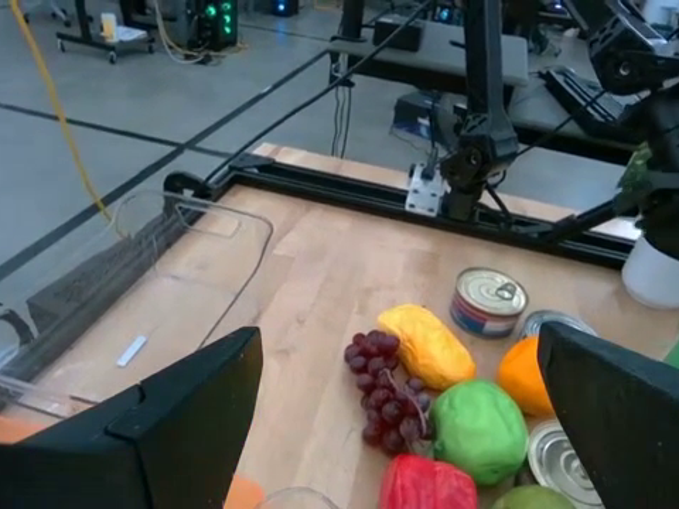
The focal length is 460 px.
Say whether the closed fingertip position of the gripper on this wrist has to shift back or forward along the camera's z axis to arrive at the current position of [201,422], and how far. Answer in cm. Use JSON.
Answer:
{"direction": "back", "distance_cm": 3.3}

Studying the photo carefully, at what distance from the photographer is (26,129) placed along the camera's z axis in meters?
2.67

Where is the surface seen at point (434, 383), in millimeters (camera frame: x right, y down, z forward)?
(89, 121, 422)

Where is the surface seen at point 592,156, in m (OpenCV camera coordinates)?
(0.558, -0.217, 0.989)

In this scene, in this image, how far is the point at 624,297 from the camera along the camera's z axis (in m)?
0.61

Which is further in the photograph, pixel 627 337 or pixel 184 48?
pixel 184 48

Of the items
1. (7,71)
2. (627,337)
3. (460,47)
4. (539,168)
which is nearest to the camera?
(627,337)

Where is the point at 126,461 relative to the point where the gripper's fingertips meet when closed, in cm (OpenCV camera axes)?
(-4.0, 0.5, -5.2)

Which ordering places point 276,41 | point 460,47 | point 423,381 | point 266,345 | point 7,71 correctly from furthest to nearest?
point 276,41 → point 7,71 → point 460,47 → point 266,345 → point 423,381

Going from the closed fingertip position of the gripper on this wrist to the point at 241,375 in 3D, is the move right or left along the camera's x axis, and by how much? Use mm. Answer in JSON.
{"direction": "left", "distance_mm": 34}

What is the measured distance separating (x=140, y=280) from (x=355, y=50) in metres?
0.78

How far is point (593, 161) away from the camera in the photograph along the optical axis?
3.232 ft

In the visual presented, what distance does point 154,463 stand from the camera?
63mm

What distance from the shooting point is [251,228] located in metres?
0.65

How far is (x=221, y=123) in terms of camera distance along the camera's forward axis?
303.7cm

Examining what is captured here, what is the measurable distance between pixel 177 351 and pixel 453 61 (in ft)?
2.88

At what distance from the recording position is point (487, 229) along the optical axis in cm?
68.7

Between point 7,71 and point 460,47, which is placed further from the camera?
point 7,71

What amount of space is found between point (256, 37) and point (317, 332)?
5.23 metres

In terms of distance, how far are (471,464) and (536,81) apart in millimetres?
1202

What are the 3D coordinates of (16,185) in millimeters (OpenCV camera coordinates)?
(-1522, -323, 2198)

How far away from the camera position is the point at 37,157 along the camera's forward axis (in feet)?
7.97

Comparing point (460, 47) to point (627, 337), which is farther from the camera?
point (460, 47)

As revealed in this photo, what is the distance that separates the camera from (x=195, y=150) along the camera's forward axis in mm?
2705

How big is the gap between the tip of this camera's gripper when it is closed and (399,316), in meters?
0.37

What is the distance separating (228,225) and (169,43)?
4.15m

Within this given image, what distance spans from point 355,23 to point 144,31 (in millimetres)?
3668
